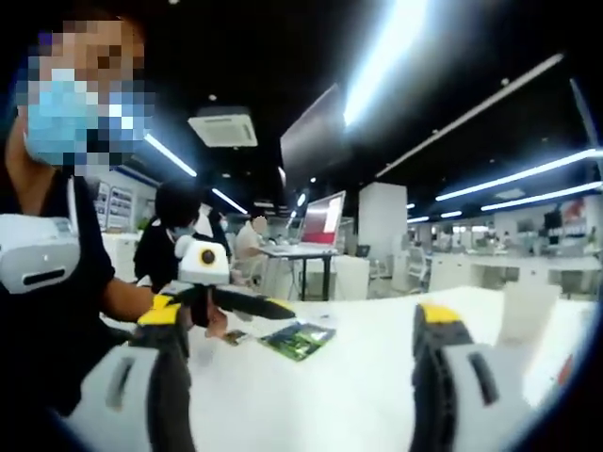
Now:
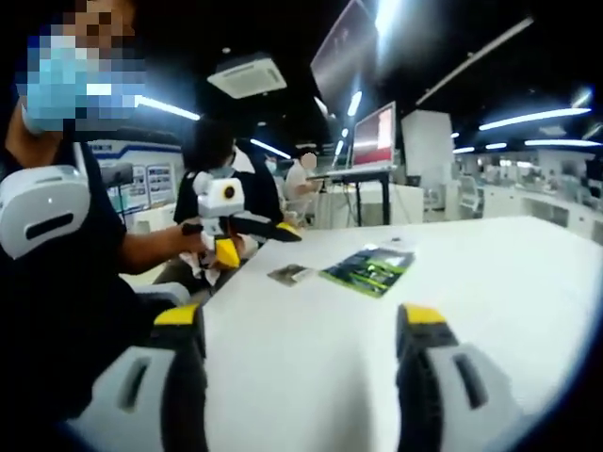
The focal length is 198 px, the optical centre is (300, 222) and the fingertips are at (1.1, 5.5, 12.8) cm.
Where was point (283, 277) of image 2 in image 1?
[229, 338]
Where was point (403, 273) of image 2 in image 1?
[323, 346]
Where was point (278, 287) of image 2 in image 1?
[225, 346]
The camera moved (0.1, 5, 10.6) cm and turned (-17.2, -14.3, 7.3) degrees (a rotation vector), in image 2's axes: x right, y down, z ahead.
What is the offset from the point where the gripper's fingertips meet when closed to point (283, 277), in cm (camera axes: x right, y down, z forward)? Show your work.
In image 1: (229, 338)
Lens distortion: too large to triangulate
Depth by eye ≈ 32.2 cm
Right of the camera ≈ -2.9 cm
Down from the camera ≈ 9.2 cm
From the fingertips = (right, down, depth) − fingertips = (-2.9, 9.2, 32.2) − (1.1, 5.5, 12.8) = (-4.0, 3.7, 19.4) cm
Would closing now pinch that exact spot? no
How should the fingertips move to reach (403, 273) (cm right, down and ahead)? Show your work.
In image 1: (323, 346)
Lens distortion: too large to triangulate
Depth by eye ≈ 27.8 cm
Right of the camera ≈ 16.4 cm
Down from the camera ≈ 8.2 cm
From the fingertips = (right, down, depth) − fingertips = (16.4, 8.2, 27.8) − (1.1, 5.5, 12.8) = (15.3, 2.7, 15.0) cm
Would closing now pinch that exact spot? no
